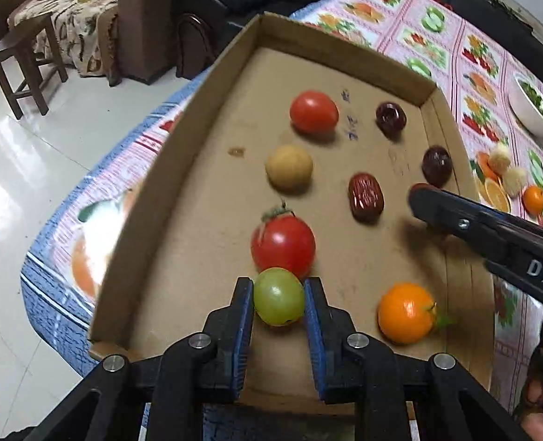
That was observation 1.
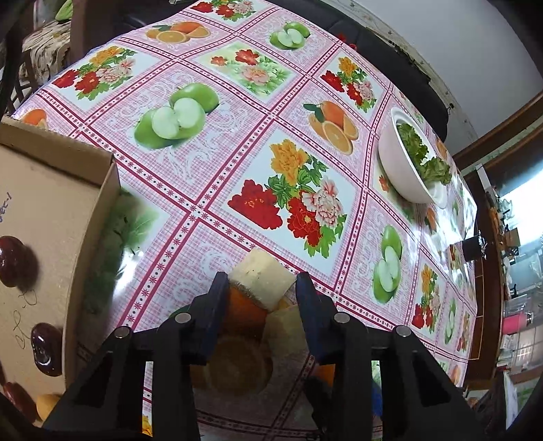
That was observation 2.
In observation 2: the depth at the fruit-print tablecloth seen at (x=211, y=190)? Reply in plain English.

Close to 14.1 cm.

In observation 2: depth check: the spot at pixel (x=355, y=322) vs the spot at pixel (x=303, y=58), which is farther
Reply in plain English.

The spot at pixel (x=303, y=58) is further away.

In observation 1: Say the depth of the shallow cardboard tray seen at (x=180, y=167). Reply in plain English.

The camera is 16.1 cm from the shallow cardboard tray seen at (x=180, y=167).

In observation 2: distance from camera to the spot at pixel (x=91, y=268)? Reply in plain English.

Somewhere near 8.8 cm.

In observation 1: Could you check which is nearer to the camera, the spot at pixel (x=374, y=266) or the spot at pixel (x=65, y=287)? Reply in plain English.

Going with the spot at pixel (x=65, y=287).

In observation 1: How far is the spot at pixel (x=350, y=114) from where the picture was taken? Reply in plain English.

Roughly 23.3 cm from the viewpoint.

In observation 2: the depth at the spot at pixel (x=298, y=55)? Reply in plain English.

The depth is 24.0 cm.

